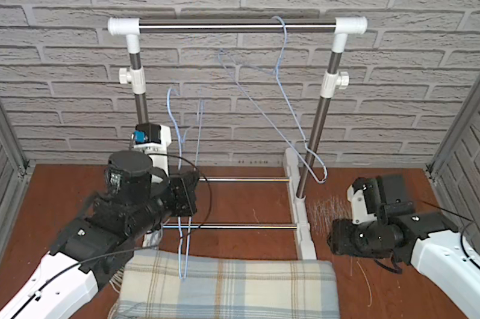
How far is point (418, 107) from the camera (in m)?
1.118
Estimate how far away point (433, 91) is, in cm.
108.7
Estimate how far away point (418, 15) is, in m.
0.936
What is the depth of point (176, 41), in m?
0.980
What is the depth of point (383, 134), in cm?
118.7
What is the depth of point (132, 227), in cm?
57.8
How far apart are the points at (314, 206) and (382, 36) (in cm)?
43.0
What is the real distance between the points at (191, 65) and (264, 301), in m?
0.562
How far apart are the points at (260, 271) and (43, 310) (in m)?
0.574
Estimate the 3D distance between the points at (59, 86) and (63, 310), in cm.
73.8
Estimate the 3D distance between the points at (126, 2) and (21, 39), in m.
0.262
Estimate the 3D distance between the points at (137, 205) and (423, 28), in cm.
79.3
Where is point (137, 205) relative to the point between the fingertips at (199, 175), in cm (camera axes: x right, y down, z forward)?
-7.7, 5.2, -17.6
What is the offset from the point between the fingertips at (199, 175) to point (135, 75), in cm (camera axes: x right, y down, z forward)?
-11.8, -19.0, 6.8
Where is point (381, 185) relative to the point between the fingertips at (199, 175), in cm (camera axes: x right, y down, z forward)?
28.9, 2.0, -5.2
